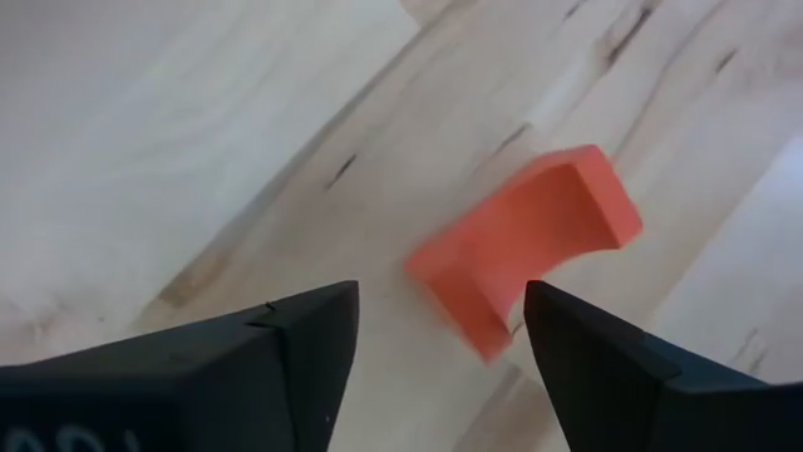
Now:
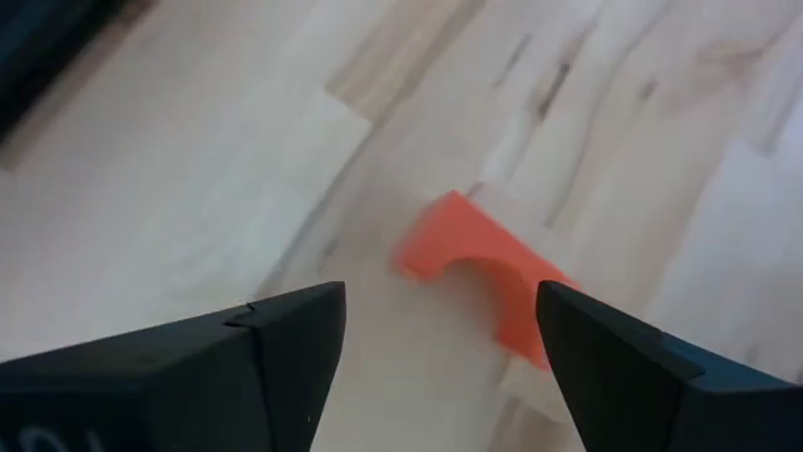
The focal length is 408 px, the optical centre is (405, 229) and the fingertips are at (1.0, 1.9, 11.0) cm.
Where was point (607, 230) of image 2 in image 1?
[648, 206]
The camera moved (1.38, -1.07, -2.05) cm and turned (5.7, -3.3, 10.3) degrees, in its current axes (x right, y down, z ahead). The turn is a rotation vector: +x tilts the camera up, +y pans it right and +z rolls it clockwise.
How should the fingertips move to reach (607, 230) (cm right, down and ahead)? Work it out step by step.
Match in image 1: (648, 206)
Lens distortion: small
With the camera's turn undone = (648, 206) rotated by (-5.7, 3.3, -10.3) degrees = (675, 200)
Disparity in x = 675 - 607 = 68 px
Pixels from centre = 675 - 405 = 270 px
Depth = (focal length * move right - pixels from centre * move ahead) / disparity = (408 * 1.38 - 270 * (-2.05)) / 68 = (563.04 - (-553.5)) / 68 = 1116.54 / 68 = 16.4 cm
Right of the camera = (x - centre x) * depth / focal length = (607 - 405) * 16.4 / 408 = 8.1 cm
Down from the camera = (y - centre y) * depth / focal length = (230 - 229) * 16.4 / 408 = 0.0 cm
From the fingertips = (right, down, depth) - fingertips = (8.1, 0.0, 16.4) - (1.0, 1.9, 11.0) = (7.1, -1.9, 5.4) cm
If I closed now, would that point be between the fingertips? no
